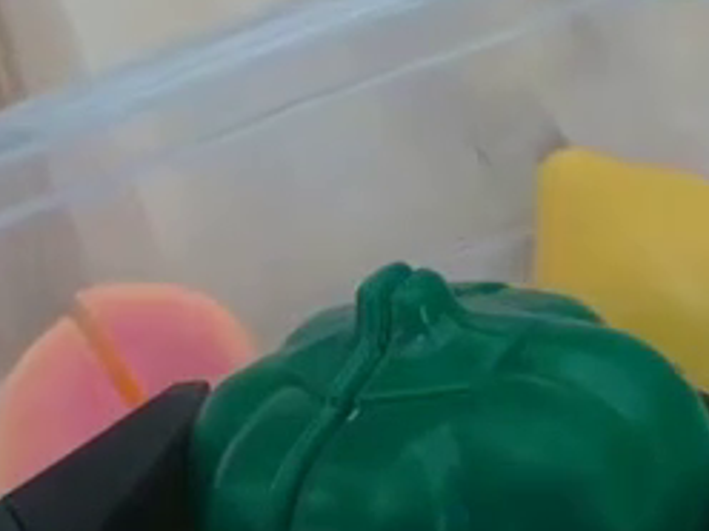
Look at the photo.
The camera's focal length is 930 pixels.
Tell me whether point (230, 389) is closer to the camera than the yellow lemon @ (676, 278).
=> yep
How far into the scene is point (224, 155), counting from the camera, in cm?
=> 20.3 cm
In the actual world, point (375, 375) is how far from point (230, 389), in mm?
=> 16 mm
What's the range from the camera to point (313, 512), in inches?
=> 2.9 in
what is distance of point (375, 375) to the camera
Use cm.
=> 8.0 cm
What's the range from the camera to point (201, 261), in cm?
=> 19.7 cm
